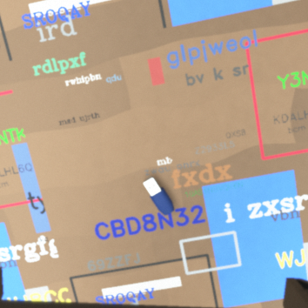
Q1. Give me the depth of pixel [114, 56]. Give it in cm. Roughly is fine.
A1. 41 cm

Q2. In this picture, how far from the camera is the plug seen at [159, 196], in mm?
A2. 426 mm

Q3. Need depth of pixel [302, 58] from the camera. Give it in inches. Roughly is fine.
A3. 16 in

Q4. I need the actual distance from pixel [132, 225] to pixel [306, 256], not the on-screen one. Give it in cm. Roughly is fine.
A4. 14 cm

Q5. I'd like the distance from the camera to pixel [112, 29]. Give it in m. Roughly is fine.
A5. 0.40 m

